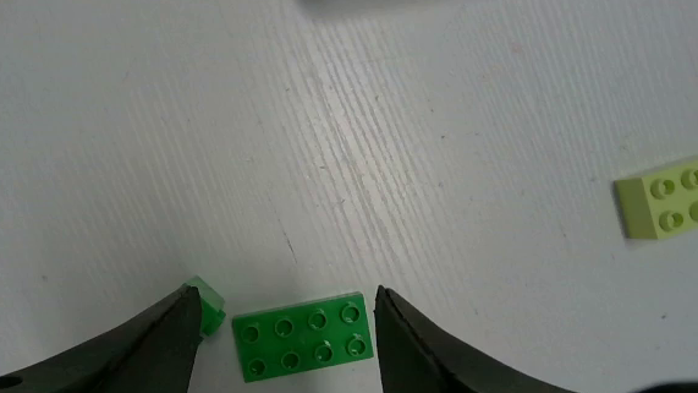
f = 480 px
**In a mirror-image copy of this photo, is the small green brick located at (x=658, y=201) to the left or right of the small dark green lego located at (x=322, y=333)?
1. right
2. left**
2. left

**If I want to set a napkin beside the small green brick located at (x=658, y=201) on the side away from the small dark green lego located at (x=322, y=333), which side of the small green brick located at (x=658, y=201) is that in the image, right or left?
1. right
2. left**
1. right

